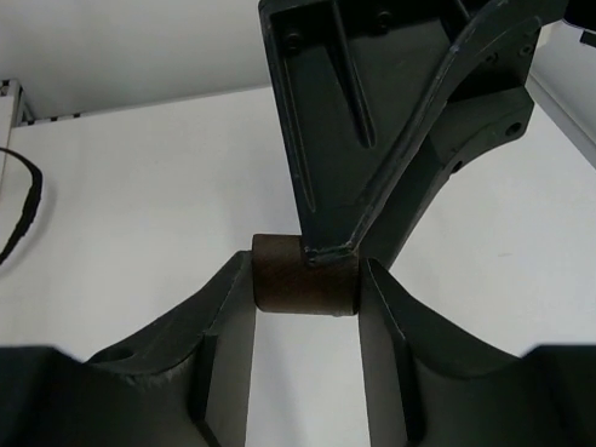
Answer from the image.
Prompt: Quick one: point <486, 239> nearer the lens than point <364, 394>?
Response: no

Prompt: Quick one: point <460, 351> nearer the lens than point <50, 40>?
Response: yes

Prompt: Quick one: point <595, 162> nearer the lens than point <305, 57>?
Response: no

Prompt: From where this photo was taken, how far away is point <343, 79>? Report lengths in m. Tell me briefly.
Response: Point <343, 79> appears at a camera distance of 0.146 metres.

